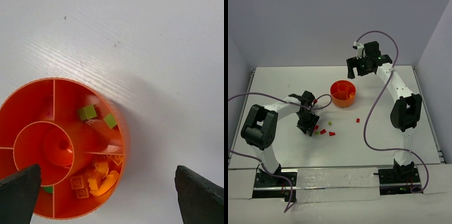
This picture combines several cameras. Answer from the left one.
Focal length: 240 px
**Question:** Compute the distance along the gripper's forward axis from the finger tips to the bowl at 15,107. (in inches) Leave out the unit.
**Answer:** 4.6

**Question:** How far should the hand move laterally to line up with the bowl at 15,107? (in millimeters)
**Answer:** 108 left

